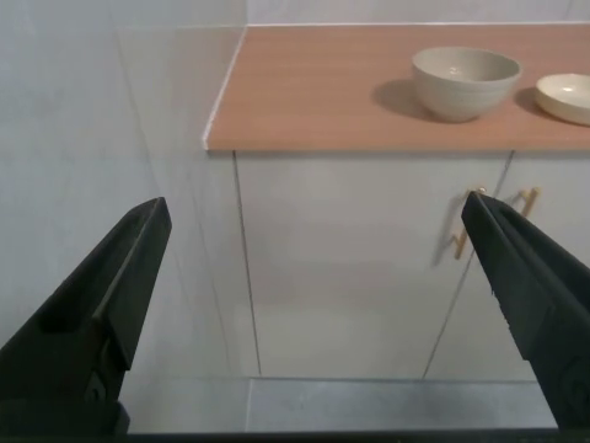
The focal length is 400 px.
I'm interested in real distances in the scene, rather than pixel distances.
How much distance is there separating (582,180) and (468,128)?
0.195 meters

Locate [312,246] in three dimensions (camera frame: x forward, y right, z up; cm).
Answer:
(65.3, 3.0, -4.1)

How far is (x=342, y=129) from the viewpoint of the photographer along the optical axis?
52.6cm

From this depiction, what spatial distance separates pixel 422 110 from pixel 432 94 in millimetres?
53

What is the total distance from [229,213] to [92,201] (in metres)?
0.365

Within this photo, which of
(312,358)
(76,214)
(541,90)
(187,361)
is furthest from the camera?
(312,358)

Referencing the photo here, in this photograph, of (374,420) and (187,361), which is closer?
(187,361)

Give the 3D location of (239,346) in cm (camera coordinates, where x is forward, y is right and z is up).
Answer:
(82.7, -11.5, -26.0)

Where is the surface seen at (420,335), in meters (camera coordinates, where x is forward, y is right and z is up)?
(0.834, 0.266, -0.239)

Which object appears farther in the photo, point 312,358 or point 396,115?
point 312,358

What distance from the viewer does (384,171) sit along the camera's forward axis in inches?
21.91

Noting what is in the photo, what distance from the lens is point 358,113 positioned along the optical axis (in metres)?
0.569

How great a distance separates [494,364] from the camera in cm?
90.7

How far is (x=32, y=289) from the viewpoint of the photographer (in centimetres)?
18.1

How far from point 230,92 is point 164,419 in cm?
45.6

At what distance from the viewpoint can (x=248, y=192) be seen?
0.572m

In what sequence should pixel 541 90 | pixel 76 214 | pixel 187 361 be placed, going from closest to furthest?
pixel 76 214, pixel 187 361, pixel 541 90

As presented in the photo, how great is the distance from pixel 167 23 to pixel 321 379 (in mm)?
849

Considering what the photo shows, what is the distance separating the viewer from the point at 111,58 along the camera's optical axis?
0.814ft

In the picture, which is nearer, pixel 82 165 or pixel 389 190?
pixel 82 165

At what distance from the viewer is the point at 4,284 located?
6.43 inches

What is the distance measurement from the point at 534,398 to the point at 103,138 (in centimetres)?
117.5

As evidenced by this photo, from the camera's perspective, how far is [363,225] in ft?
2.055
